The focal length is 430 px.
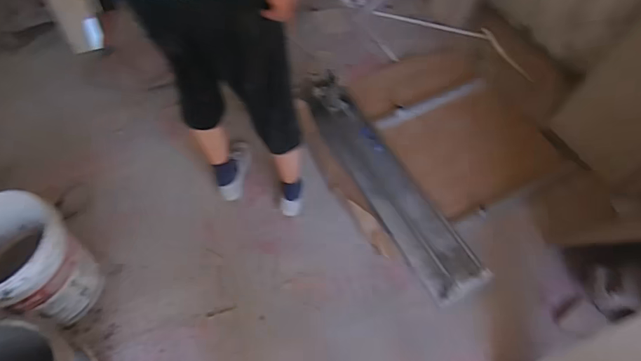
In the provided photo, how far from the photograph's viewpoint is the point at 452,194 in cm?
142.1

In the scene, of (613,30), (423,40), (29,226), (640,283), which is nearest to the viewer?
(640,283)

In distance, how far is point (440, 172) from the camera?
1.46 meters

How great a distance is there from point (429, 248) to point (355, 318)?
312mm

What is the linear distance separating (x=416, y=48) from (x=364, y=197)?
778 mm

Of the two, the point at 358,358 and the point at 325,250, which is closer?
the point at 358,358

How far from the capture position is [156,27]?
1059 mm

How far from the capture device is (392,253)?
4.419ft

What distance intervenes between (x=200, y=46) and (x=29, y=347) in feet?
2.75

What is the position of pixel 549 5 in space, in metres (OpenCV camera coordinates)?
(0.869, -0.661, 1.625)

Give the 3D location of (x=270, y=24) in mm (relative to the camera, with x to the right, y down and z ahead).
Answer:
(-111, -345, 947)

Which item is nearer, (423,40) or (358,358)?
(358,358)

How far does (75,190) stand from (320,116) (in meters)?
0.91

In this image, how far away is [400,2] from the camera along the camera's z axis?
1979 mm

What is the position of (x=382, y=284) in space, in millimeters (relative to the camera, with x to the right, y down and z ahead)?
(192, 322, 1323)

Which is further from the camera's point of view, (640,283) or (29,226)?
(29,226)

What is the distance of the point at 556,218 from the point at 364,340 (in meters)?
0.83

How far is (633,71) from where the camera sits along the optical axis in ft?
5.58

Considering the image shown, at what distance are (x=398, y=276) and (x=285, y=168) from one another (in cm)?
50.3

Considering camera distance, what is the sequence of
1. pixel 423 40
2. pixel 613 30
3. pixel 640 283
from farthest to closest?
pixel 423 40 → pixel 613 30 → pixel 640 283

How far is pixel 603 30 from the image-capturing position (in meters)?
1.42

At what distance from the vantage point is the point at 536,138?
159.1 cm

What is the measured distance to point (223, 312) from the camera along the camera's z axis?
1295 mm
